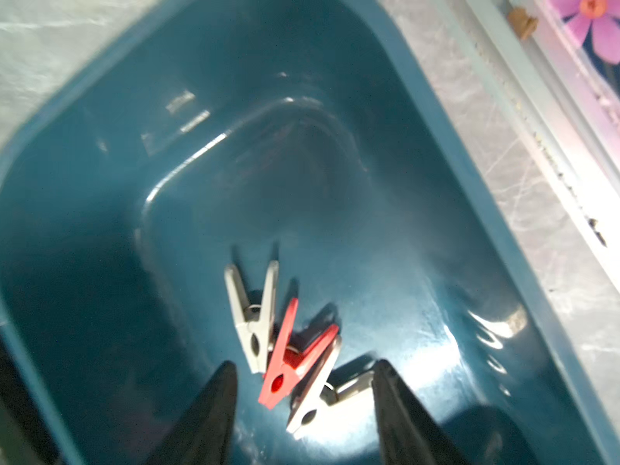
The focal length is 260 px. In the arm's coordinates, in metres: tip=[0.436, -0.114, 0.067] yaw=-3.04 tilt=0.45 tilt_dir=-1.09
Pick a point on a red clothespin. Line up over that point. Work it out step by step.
Red clothespin: at (286, 372)
Where the gripper would land: (314, 321)
Error right in the image ≈ -0.013 m
Error up in the image ≈ -0.023 m
Image right, in the arm's axes = (cos(yaw), sin(yaw)) = (cos(-3.04), sin(-3.04)) = (-0.995, -0.101)
Image up, in the arm's axes = (-sin(yaw), cos(yaw)) = (0.101, -0.995)
Move = error right × image right + error up × image up = -0.013 × (-0.995, -0.101) + (-0.023) × (0.101, -0.995) = (0.011, 0.024) m
Goal = tip + move = (0.436, -0.114) + (0.011, 0.024) = (0.447, -0.090) m
Distance to move = √(0.011² + 0.024²) = 0.026 m
Lined up before moving (within 0.02 m)? 0.026 ≥ 0.02, so no
